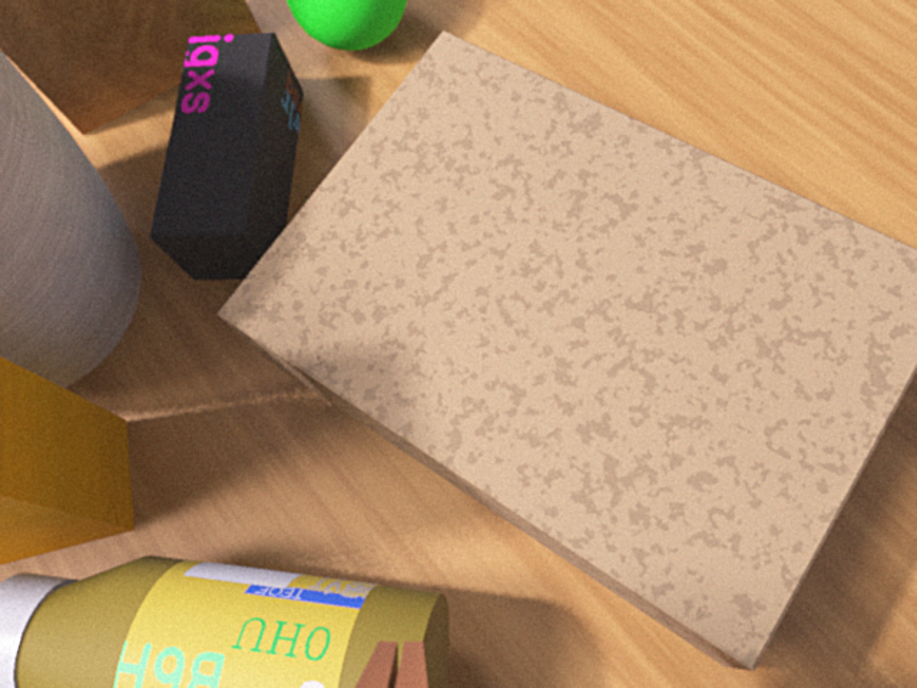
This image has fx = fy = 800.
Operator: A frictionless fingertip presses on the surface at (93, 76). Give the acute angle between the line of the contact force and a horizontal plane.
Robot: 0 deg
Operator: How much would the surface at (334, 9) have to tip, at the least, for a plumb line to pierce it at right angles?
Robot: 65 deg
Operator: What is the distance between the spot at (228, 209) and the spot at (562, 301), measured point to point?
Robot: 0.097 m
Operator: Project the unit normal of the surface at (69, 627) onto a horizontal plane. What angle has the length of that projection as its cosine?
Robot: 61 deg
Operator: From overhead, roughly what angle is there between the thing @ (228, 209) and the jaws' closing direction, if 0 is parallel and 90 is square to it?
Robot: 88 deg
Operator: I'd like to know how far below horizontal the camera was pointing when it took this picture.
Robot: 68 deg
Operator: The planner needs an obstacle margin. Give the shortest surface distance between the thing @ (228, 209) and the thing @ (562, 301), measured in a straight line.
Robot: 0.012 m
